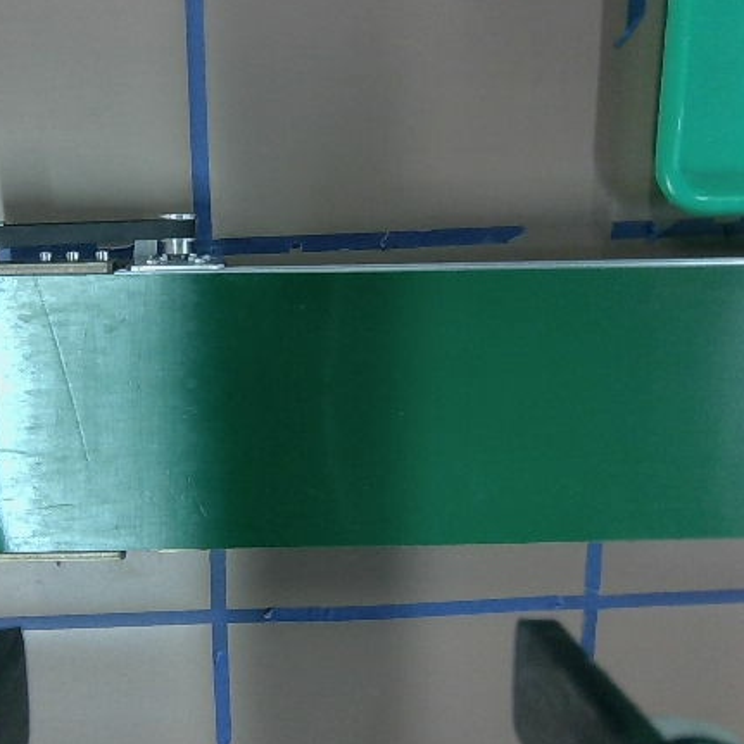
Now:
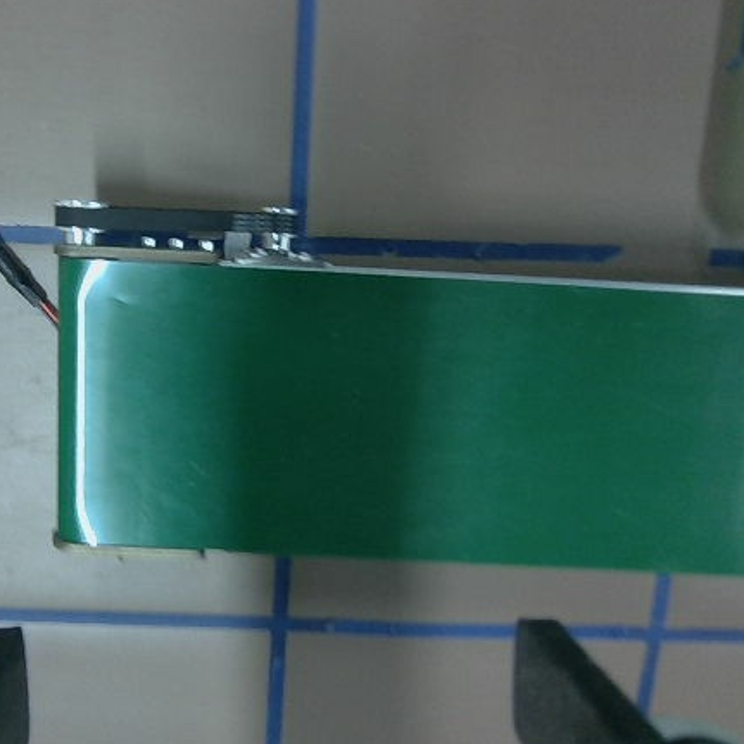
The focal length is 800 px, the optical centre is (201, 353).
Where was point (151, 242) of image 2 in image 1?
[47, 256]
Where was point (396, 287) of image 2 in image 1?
[287, 284]
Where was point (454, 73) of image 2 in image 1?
[341, 71]
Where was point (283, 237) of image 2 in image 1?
[183, 241]
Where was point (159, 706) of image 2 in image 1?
[111, 706]
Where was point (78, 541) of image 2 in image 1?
[4, 551]
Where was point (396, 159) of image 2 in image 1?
[291, 159]
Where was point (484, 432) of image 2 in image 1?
[385, 418]
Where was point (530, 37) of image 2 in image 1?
[411, 30]
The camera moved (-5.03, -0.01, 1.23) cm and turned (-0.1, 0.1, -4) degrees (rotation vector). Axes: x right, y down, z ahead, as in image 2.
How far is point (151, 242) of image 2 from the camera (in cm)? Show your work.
Match in image 1: (47, 256)
Lens distortion: small
With the camera's turn undone = (47, 256) rotated by (0.1, -0.1, 4) degrees = (53, 244)
Disparity in x = 53 − 151 = -98 px
Pixels from centre = 53 − 201 = -148 px
Depth = (focal length × move right − pixels from centre × move ahead) / disparity = (800 × (-5.03) − (-148) × 1.23) / (-98) = (-4024 − (-182.04)) / (-98) = -3841.96 / (-98) = 39.2 cm
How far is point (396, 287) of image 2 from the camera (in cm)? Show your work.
Match in image 1: (287, 284)
Lens distortion: small
With the camera's turn undone = (287, 284) rotated by (0.1, -0.1, 4) degrees = (290, 289)
Disparity in x = 290 − 396 = -106 px
Pixels from centre = 290 − 201 = 89 px
Depth = (focal length × move right − pixels from centre × move ahead) / disparity = (800 × (-5.03) − 89 × 1.23) / (-106) = (-4024 − 109.47) / (-106) = -4133.47 / (-106) = 39.0 cm
